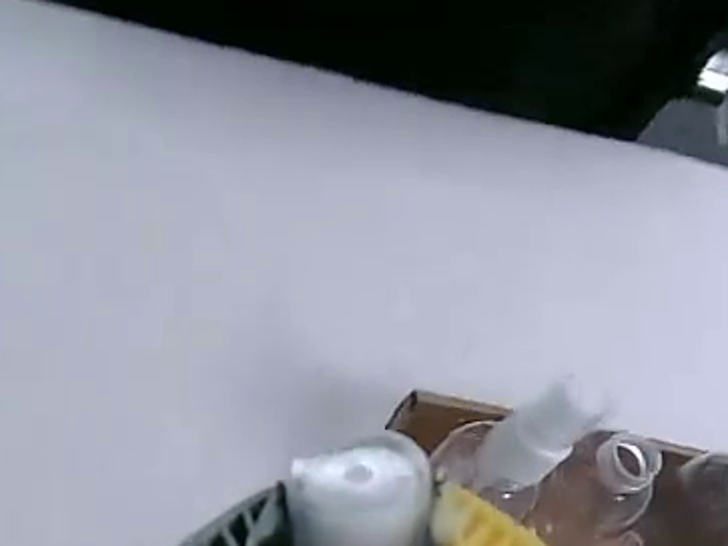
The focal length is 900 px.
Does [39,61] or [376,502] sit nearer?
[376,502]

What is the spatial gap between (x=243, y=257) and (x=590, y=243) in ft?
0.652

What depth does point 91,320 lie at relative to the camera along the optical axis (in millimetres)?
407

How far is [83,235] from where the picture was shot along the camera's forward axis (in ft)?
1.399

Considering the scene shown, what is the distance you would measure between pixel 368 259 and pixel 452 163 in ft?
0.278

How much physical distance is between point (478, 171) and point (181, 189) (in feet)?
0.543

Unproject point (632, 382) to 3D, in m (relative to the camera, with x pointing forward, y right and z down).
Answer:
(0.475, 0.143, 0.058)

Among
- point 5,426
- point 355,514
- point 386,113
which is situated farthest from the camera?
point 386,113

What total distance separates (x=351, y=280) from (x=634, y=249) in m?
0.175

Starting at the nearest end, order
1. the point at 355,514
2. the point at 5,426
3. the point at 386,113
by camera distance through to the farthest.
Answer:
the point at 355,514, the point at 5,426, the point at 386,113

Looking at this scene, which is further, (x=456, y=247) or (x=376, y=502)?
(x=456, y=247)

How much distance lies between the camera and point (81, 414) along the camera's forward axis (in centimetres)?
38.5

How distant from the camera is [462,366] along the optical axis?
449mm

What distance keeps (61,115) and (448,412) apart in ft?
0.789

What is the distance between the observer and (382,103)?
1.697ft

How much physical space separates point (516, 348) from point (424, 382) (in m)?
0.057

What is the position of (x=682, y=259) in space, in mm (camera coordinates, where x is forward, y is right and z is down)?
(528, 186, -8)

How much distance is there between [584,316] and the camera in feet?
1.597

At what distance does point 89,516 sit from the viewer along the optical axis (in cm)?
36.5

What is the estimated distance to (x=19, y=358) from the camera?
0.390 m

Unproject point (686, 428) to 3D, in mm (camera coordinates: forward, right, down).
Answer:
(470, 171, 82)

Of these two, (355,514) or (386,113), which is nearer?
(355,514)

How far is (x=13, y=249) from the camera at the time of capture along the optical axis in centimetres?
41.3
